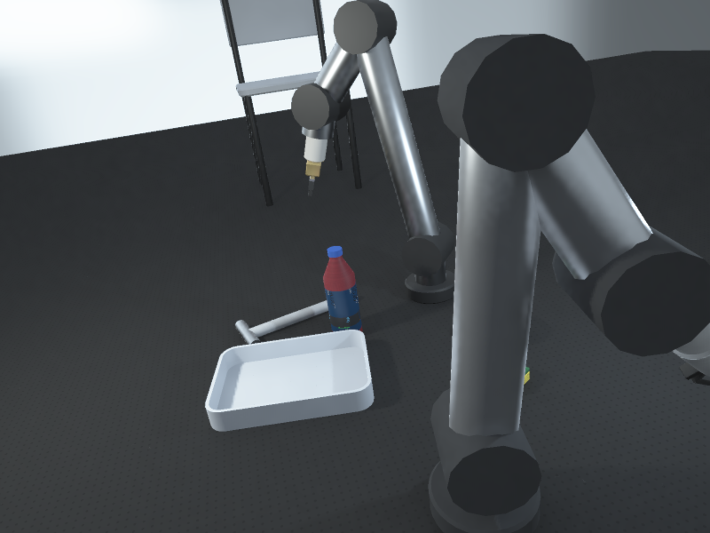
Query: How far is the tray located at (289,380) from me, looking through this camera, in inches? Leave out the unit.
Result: 38.5
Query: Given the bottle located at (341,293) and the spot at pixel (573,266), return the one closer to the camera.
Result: spot at pixel (573,266)
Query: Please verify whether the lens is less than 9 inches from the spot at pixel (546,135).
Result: no
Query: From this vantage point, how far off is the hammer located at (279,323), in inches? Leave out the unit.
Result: 45.3
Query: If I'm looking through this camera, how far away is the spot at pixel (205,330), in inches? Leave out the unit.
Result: 47.4
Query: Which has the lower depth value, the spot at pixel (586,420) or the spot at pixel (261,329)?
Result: spot at pixel (586,420)
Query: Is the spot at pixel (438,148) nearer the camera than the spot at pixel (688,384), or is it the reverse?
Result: spot at pixel (688,384)
